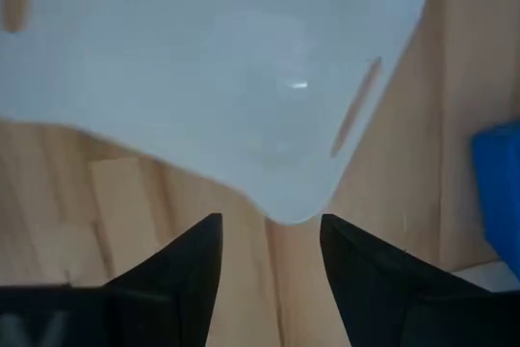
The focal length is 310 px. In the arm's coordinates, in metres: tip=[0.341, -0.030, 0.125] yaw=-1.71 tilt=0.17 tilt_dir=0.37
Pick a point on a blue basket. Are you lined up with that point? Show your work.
Blue basket: at (514, 146)
Spot straight below the gripper: (277, 167)
Gap right in the image ≈ 0.135 m
Gap up in the image ≈ 0.021 m
Image right, in the arm's axes = (cos(yaw), sin(yaw)) = (cos(-1.71), sin(-1.71)) = (-0.139, -0.990)
Image up, in the arm's axes = (-sin(yaw), cos(yaw)) = (0.990, -0.139)
Move = gap right × image right + gap up × image up = 0.135 × (-0.139, -0.990) + 0.021 × (0.990, -0.139) = (0.002, -0.137) m
Target = tip + move = (0.341, -0.030) + (0.002, -0.137) = (0.343, -0.167) m
Length of the move = √(0.002² + (-0.137)²) = 0.137 m
Lined up (within 0.02 m)? 0.137 ≥ 0.02, so no
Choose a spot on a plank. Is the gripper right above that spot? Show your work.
Plank: at (482, 22)
Spot straight below the gripper: (277, 167)
Gap right in the image ≈ 0.137 m
Gap up in the image ≈ 0.099 m
Image right, in the arm's axes = (cos(yaw), sin(yaw)) = (cos(-1.71), sin(-1.71)) = (-0.139, -0.990)
Image up, in the arm's axes = (-sin(yaw), cos(yaw)) = (0.990, -0.139)
Move = gap right × image right + gap up × image up = 0.137 × (-0.139, -0.990) + 0.099 × (0.990, -0.139) = (0.079, -0.149) m
Target = tip + move = (0.341, -0.030) + (0.079, -0.149) = (0.420, -0.179) m
Length of the move = √(0.079² + (-0.149)²) = 0.169 m
Lined up (within 0.02 m)? 0.169 ≥ 0.02, so no
